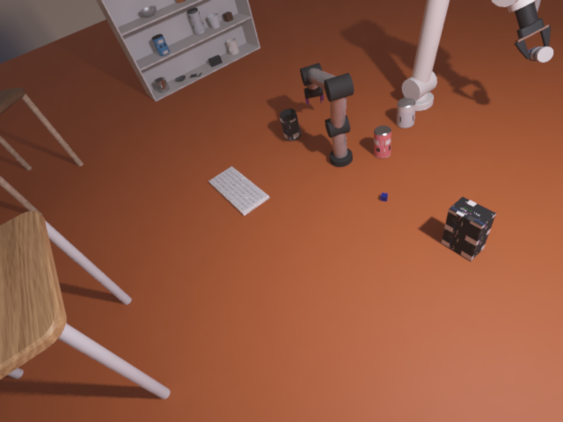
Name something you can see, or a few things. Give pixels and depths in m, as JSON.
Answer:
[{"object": "keyboard", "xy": [238, 190], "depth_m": 1.429}, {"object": "bottle", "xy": [540, 54], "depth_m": 1.038}, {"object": "can", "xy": [405, 112], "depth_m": 1.433}]

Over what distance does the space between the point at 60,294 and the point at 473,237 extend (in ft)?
3.323

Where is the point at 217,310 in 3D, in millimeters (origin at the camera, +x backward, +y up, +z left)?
(-1079, -319, 204)

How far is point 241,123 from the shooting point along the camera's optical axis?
1825 mm

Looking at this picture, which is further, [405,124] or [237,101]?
[237,101]

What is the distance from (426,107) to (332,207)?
0.712 metres

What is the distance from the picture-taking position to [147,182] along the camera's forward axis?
5.397ft

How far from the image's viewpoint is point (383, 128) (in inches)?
52.23

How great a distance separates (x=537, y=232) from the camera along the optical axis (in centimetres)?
102.1

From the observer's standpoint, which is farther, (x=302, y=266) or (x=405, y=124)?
(x=405, y=124)

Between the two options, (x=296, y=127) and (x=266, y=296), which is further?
(x=296, y=127)

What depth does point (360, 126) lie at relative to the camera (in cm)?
157.6

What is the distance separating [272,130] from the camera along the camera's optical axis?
1713 millimetres

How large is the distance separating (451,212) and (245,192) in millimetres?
783

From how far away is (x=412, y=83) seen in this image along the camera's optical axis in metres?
1.484

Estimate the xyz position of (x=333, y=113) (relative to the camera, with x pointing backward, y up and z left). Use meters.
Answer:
(-1.216, 0.350, -0.189)

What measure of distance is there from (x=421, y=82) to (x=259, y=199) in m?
0.876

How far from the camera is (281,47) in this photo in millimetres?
2418
